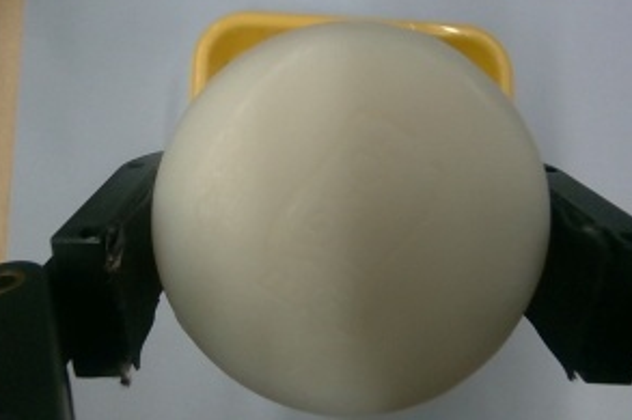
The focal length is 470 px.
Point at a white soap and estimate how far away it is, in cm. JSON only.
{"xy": [352, 212], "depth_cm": 6.1}
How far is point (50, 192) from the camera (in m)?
0.211
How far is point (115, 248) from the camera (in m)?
0.063
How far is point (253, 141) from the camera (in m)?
0.063
